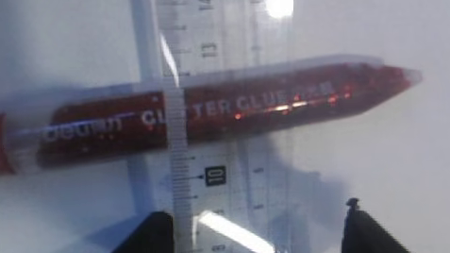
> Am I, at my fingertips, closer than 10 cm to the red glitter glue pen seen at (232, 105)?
yep
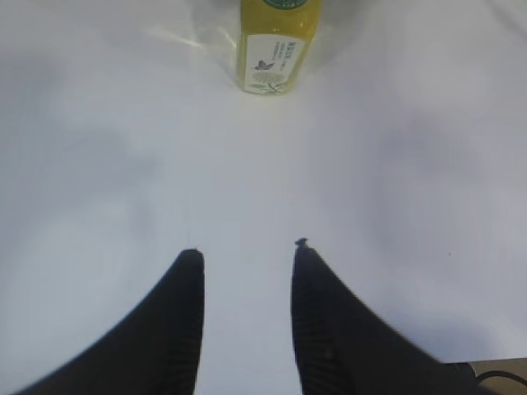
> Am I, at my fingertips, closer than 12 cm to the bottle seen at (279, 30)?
nope
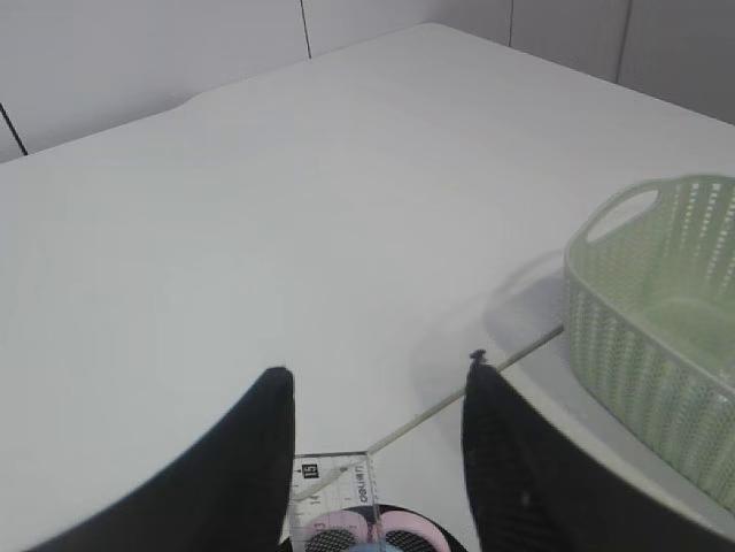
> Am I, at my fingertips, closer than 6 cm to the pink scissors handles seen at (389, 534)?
nope
